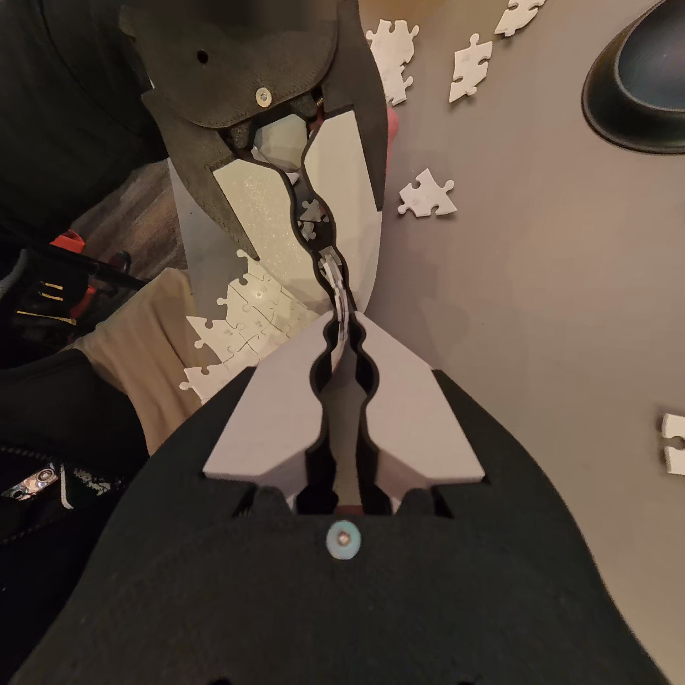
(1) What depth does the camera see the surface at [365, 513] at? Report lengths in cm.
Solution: around 16.9cm
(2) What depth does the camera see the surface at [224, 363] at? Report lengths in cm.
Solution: around 19.7cm
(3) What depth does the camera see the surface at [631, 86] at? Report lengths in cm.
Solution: around 13.8cm
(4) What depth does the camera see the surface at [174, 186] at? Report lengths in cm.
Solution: around 34.7cm
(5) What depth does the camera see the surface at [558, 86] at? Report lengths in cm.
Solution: around 16.6cm
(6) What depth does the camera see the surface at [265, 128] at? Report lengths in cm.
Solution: around 13.0cm
